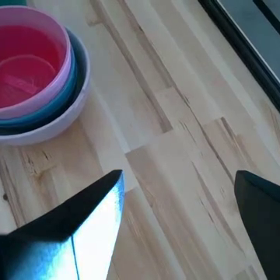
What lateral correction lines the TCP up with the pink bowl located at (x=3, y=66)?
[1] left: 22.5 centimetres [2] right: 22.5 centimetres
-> [1]
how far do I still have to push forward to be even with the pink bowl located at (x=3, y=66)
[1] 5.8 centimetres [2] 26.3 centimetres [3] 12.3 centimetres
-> [2]
